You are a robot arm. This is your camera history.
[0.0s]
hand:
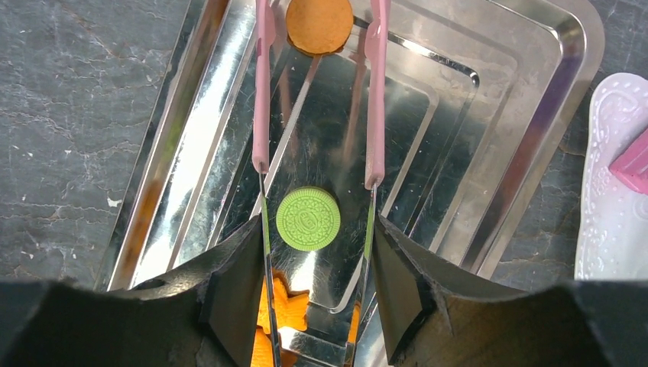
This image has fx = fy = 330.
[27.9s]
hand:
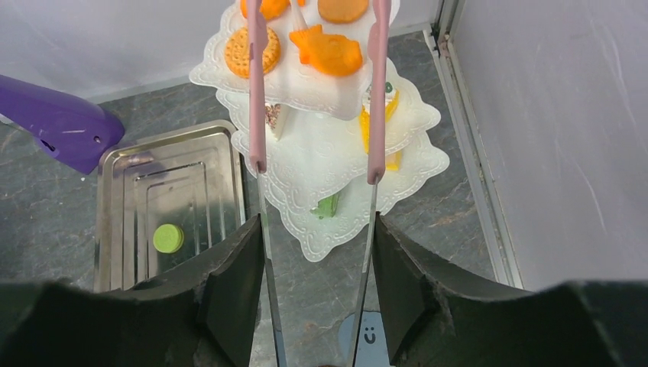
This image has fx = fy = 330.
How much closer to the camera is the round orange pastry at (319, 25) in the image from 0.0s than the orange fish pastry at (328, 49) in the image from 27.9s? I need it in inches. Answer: 1.7 inches
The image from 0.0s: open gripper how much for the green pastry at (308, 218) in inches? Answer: Around 1.8 inches
